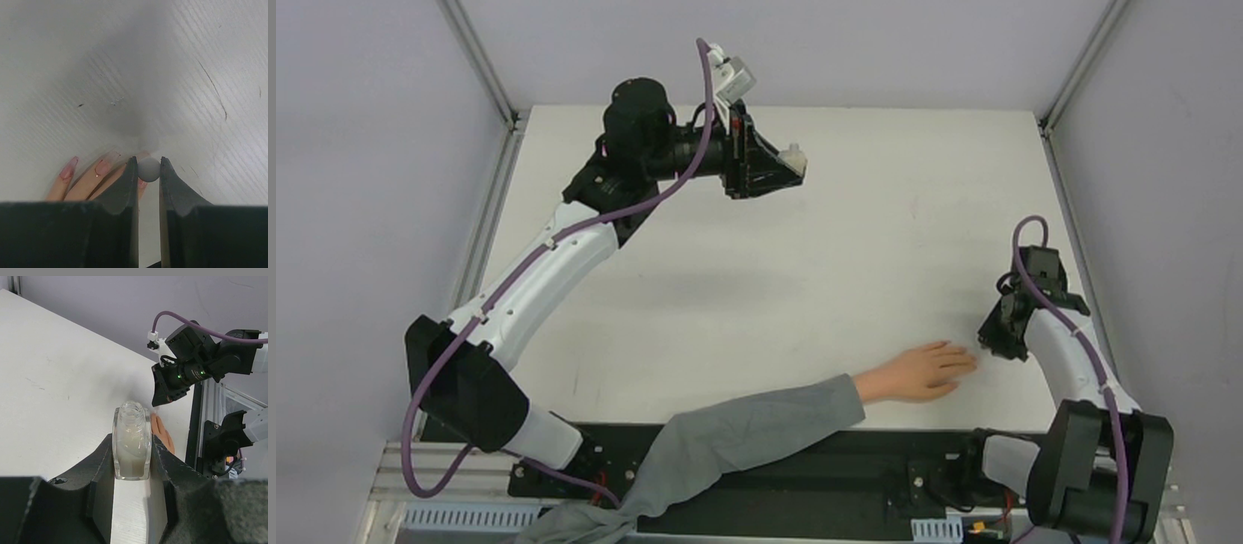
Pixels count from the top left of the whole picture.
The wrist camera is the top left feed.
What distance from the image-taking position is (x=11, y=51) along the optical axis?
15.1 cm

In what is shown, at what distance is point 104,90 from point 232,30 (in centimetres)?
9.2

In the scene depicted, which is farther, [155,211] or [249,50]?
[155,211]

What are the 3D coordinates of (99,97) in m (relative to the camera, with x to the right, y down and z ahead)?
(-0.025, -0.026, 0.159)

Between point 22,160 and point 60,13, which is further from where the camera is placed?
point 22,160

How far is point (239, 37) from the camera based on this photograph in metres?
0.133

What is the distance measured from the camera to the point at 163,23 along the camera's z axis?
13.4 centimetres

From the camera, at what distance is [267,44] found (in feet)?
0.436

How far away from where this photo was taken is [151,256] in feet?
0.768

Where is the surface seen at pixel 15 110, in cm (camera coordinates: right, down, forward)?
(-8.7, -1.7, 16.9)

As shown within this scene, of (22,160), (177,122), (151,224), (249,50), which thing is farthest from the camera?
(151,224)

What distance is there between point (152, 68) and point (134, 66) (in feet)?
0.041

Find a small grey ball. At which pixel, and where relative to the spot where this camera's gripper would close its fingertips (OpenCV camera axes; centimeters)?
[149,169], offset (-0.2, 0.2, -1.4)

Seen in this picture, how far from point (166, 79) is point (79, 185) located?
10.8cm

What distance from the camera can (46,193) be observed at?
203 millimetres

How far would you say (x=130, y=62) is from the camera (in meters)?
0.146

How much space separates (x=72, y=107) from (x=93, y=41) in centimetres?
4.9

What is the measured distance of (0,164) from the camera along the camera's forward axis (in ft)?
0.631

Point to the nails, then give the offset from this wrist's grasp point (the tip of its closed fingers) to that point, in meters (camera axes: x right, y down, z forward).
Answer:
(102,166), offset (-0.036, 0.006, 0.026)
